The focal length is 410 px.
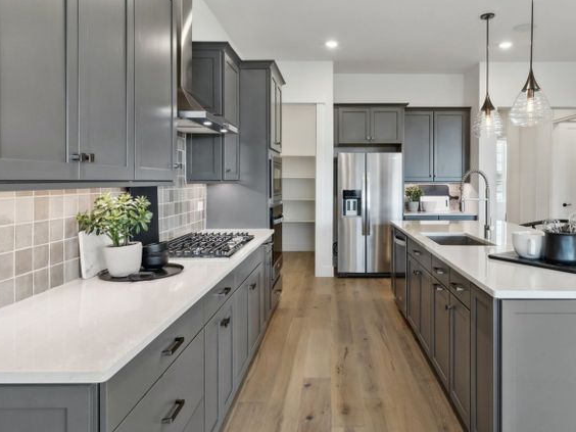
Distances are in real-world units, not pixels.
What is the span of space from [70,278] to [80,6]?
3.87 ft

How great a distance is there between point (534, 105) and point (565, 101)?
9.60 ft

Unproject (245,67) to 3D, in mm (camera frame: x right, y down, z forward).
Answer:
(-369, -1361, 3724)

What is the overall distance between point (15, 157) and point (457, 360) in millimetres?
2128

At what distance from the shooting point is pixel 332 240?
562cm

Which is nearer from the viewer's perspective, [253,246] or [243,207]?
[253,246]

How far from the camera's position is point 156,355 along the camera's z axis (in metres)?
1.39

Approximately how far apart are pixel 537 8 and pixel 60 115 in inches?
158

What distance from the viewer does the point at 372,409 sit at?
2.44 metres

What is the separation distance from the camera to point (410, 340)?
336 centimetres

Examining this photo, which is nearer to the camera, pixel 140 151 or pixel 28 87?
pixel 28 87

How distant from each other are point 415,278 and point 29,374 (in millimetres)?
2804

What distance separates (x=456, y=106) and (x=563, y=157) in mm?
2165

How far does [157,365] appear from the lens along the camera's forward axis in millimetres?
1396

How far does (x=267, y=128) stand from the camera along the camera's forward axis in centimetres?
377

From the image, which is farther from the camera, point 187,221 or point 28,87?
point 187,221

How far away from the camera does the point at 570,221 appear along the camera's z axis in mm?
2048

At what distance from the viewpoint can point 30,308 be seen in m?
1.59

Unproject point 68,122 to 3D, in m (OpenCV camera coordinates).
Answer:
(-0.67, -0.30, 1.34)

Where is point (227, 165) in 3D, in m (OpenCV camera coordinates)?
(-0.48, -0.43, 3.47)

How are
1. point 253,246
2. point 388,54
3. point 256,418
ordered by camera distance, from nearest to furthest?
point 256,418 < point 253,246 < point 388,54

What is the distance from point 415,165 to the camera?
19.4ft

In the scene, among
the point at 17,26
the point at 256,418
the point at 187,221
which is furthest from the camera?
the point at 187,221
